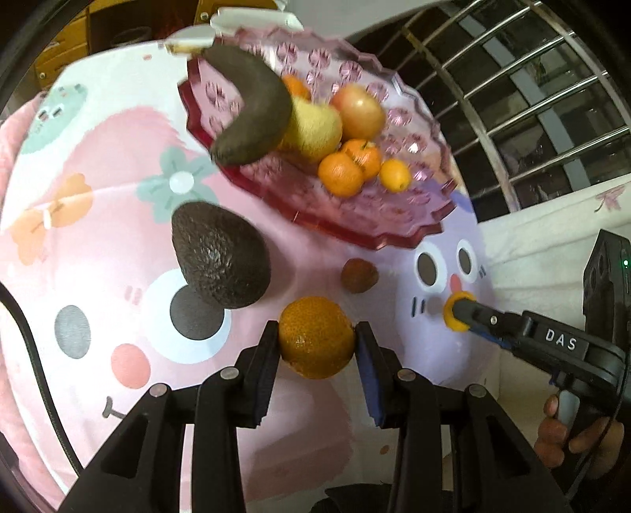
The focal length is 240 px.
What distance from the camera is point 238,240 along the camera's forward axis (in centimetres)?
13.0

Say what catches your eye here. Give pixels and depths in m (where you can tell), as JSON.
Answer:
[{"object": "orange mandarin", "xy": [316, 336], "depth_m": 0.099}, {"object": "cartoon-print cloth", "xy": [98, 245]}, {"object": "dark avocado", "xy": [220, 255], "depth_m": 0.125}, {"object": "blackened banana", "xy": [252, 118], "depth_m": 0.108}, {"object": "pink glass plate", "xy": [410, 233]}, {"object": "metal railing", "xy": [549, 98]}]

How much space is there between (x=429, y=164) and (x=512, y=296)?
27.4 cm

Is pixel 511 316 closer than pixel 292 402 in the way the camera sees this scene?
Yes

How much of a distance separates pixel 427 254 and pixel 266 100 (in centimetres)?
24.2

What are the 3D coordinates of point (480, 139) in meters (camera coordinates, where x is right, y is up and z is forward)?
(0.376, 0.289, 0.395)

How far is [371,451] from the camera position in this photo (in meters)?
0.192

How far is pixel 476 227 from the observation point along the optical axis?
1.163 ft

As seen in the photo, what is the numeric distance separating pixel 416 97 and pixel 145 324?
36.9 centimetres

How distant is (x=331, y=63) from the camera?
218mm

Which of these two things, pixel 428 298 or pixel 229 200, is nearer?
pixel 229 200

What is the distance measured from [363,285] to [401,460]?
157mm

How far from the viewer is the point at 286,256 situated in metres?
0.195

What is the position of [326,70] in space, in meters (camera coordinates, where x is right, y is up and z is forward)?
(0.015, 0.239, 0.223)

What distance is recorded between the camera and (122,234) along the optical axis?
14.0 centimetres

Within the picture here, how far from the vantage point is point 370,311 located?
220 mm

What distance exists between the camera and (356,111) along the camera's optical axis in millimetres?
191

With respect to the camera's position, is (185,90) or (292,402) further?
(292,402)
